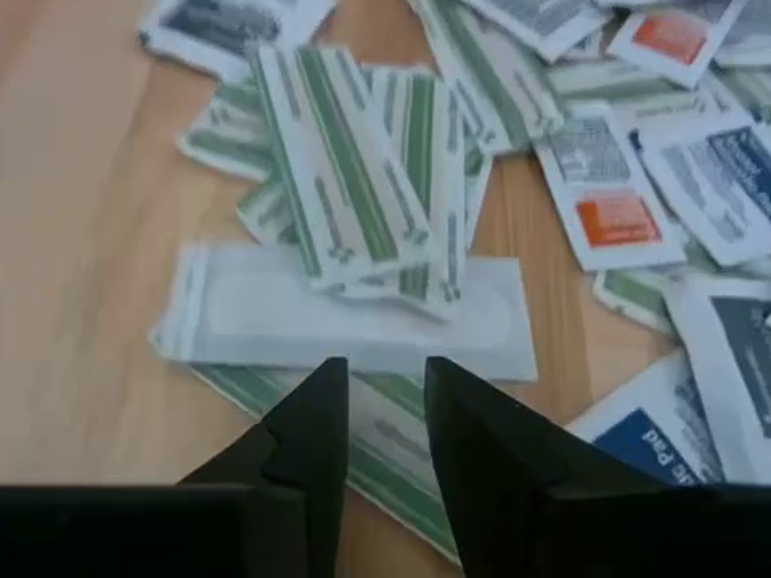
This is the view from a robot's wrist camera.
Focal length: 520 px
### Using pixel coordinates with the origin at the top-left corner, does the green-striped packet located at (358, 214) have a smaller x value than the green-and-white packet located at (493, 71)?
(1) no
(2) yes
2

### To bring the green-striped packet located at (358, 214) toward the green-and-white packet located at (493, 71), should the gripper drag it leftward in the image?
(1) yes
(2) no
2

